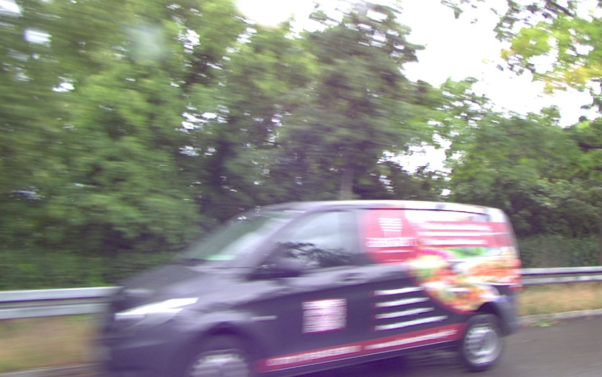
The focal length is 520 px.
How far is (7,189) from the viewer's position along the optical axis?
9822 mm

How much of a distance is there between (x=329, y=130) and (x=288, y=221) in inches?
126

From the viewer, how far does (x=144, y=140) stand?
36.7ft

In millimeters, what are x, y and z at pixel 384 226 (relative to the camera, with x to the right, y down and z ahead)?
(878, 392, 5444)

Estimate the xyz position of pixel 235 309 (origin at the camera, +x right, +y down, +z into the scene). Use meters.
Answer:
(-0.58, 1.02, 4.54)

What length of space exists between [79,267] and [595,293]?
10.6 m

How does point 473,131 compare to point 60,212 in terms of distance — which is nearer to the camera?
point 60,212

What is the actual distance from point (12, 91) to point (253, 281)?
3.80 metres

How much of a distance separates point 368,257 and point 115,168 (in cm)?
655

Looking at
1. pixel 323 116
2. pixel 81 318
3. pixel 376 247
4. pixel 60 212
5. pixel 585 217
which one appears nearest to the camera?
pixel 376 247

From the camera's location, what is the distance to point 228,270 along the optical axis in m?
4.62

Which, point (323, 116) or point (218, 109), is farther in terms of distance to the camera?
point (218, 109)

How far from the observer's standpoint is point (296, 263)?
4.55m

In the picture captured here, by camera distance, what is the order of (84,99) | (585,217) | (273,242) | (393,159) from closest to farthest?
(273,242) < (84,99) < (393,159) < (585,217)

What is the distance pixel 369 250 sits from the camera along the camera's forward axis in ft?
17.4

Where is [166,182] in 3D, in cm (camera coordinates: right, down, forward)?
(-329, -12, 1285)

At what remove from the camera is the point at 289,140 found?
360 inches

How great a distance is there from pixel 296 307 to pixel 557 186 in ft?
53.4

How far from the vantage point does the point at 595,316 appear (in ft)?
32.8

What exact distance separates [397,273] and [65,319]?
12.9 feet

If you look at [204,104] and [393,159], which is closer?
[204,104]

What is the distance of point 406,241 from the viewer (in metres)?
5.58

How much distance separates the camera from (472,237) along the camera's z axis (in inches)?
240
